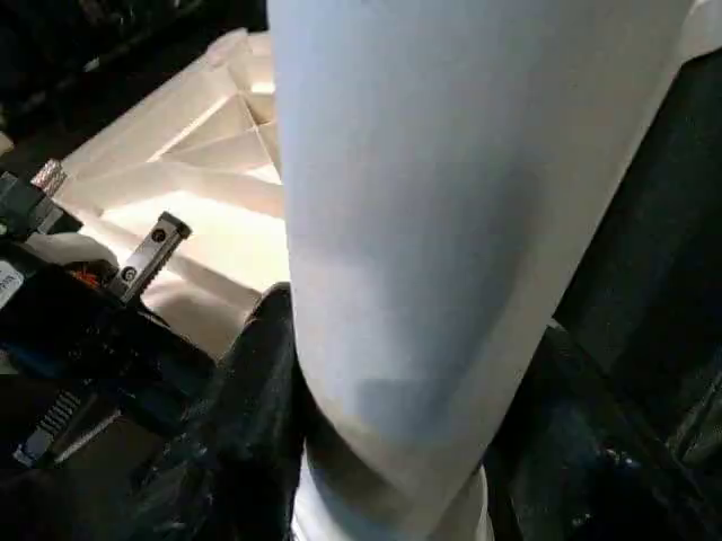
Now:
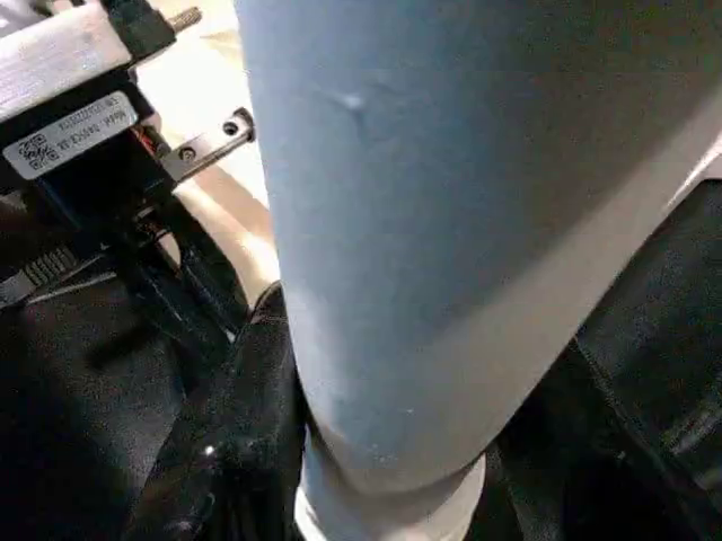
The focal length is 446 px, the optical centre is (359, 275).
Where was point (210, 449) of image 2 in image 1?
on the gripper
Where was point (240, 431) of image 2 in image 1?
on the gripper
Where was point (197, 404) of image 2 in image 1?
on the gripper
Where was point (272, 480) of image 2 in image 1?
on the gripper
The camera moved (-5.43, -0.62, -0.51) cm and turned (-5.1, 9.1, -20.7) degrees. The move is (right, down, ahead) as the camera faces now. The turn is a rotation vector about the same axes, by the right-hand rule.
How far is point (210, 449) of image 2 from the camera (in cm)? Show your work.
In image 1: it moves with the camera, so can't triangulate
Estimated depth ≈ 6.0 cm
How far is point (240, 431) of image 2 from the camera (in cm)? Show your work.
In image 1: it moves with the camera, so can't triangulate
Estimated depth ≈ 6.2 cm
